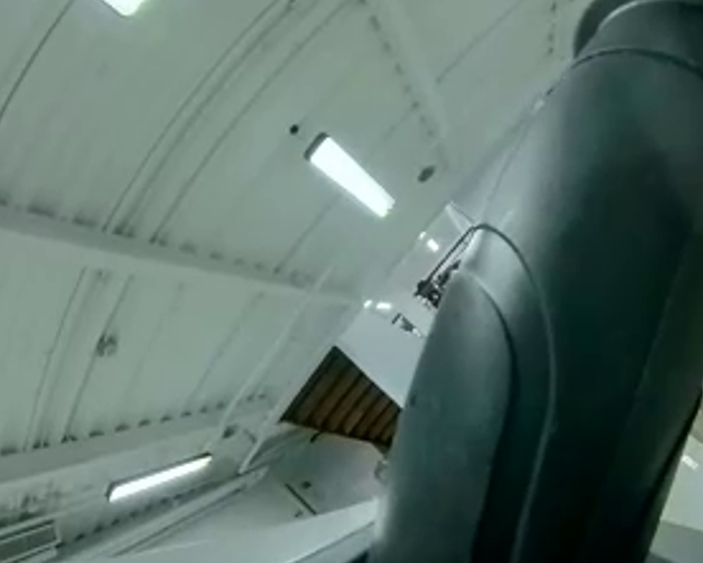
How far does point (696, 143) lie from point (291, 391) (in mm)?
4819

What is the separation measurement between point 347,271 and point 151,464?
259.5 cm

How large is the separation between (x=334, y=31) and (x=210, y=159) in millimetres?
980

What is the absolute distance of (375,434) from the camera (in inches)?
221.63

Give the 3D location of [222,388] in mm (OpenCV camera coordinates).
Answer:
(-1276, 1006, 3796)

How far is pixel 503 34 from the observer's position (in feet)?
9.834

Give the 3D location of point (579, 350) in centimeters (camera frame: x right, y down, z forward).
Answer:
(3.1, 0.9, 4.6)

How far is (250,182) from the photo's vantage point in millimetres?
2489

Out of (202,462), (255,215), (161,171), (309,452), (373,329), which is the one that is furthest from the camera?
(309,452)

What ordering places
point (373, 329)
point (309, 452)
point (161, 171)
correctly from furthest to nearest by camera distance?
point (309, 452) → point (373, 329) → point (161, 171)

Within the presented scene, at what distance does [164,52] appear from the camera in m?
1.603

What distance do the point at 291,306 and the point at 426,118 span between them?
6.830ft

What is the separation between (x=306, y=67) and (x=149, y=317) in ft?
5.952

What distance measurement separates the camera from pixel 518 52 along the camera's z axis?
332.1cm

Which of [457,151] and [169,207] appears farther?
[457,151]

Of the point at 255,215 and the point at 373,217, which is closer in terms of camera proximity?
the point at 255,215

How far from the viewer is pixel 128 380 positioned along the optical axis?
2.770 meters

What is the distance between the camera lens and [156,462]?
3342mm

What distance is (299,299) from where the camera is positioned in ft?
11.840

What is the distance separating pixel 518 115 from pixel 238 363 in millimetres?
4163

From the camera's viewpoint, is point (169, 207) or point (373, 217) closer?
point (169, 207)

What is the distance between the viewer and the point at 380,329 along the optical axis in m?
4.525

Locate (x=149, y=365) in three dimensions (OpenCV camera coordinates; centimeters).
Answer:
(-151.1, 58.2, 285.0)
